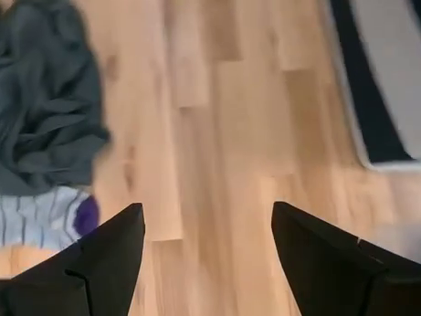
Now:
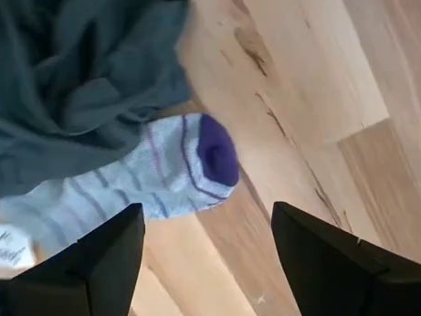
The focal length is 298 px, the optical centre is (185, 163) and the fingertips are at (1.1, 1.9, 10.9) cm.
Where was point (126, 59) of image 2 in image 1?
[64, 151]
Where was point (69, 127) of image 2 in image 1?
[19, 166]
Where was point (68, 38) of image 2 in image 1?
[44, 130]
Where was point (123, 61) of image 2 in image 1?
[62, 151]
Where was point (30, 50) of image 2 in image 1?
[22, 127]
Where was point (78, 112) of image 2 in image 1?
[27, 162]
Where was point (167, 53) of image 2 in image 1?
[85, 157]
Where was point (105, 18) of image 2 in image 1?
[66, 130]
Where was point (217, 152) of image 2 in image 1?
[88, 217]
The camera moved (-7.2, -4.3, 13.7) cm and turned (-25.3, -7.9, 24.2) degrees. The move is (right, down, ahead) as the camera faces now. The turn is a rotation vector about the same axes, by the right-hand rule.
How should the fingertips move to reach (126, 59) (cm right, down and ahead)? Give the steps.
In image 1: (64, 151)
Lens distortion: small
With the camera's turn undone = (64, 151) rotated by (25.3, 7.9, -24.2) degrees = (79, 63)
Shift in x = 79 - 126 = -47 px
Pixels from centre = 79 - 185 = -106 px
Depth = (focal length * move right - pixels from centre * move ahead) / shift = (298 * (-7.2) - (-106) * 13.7) / (-47) = (-2145.6 - (-1452.2)) / (-47) = -693.4 / (-47) = 14.8 cm
Right of the camera = (x - centre x) * depth / focal length = (126 - 185) * 14.8 / 298 = -2.9 cm
Down from the camera = (y - centre y) * depth / focal length = (59 - 163) * 14.8 / 298 = -5.2 cm
Offset = (right, down, depth) - fingertips = (-2.9, -5.2, 14.8) - (1.1, 1.9, 10.9) = (-4.0, -7.1, 3.9) cm
Would the fingertips close on that exact spot? no
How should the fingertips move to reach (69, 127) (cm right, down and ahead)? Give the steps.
In image 1: (19, 166)
Lens distortion: small, but the point shifts too little to triangulate reliably
Estimated depth ~ 14.6 cm
Right of the camera = (x - centre x) * depth / focal length = (69 - 185) * 14.6 / 298 = -5.7 cm
Down from the camera = (y - centre y) * depth / focal length = (127 - 163) * 14.6 / 298 = -1.8 cm
Offset = (right, down, depth) - fingertips = (-5.7, -1.8, 14.6) - (1.1, 1.9, 10.9) = (-6.8, -3.7, 3.7) cm
Would the fingertips close on that exact spot? no
